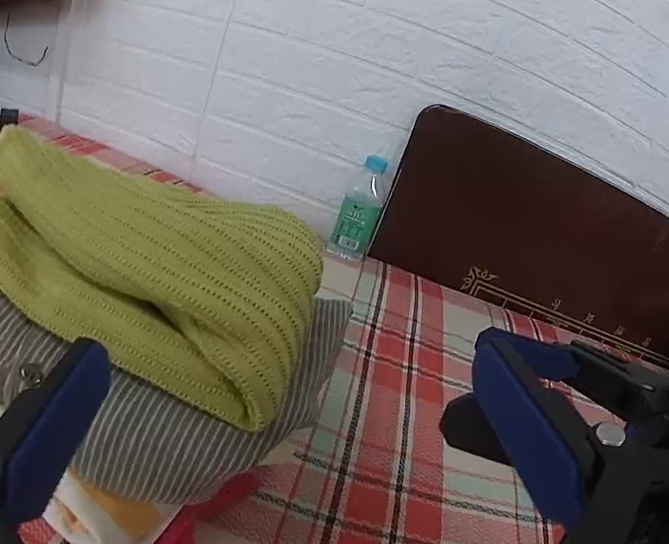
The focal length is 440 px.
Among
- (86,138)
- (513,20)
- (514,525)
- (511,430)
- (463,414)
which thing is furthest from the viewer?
(86,138)

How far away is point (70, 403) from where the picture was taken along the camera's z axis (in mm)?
79

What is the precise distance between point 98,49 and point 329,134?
40.9 cm

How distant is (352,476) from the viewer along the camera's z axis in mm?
319

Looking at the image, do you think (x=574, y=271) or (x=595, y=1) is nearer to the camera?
(x=595, y=1)

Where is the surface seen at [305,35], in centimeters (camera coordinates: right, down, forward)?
(-3.4, -30.6, 51.0)

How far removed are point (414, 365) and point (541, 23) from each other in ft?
1.465

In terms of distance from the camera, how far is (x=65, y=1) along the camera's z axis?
20.87 inches

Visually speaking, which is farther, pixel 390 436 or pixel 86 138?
pixel 86 138

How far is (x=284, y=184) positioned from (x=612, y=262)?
0.502m

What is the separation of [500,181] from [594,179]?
5.62 inches

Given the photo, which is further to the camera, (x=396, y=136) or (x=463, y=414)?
(x=396, y=136)

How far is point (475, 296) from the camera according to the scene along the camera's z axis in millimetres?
621

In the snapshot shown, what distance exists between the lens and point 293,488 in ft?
0.958

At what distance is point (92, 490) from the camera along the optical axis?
0.534 feet

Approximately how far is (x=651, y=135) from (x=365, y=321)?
1.562 ft

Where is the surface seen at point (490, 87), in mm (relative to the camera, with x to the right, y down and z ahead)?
(203, -227, 495)

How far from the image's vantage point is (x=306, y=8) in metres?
0.494

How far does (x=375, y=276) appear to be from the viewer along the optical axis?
619mm

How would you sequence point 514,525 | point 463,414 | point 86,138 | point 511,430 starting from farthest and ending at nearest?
point 86,138 > point 514,525 > point 463,414 > point 511,430

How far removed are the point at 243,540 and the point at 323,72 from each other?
0.522m

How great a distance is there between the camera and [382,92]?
1.720 feet

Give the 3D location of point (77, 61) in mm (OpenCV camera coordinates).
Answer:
(-425, -346, 576)
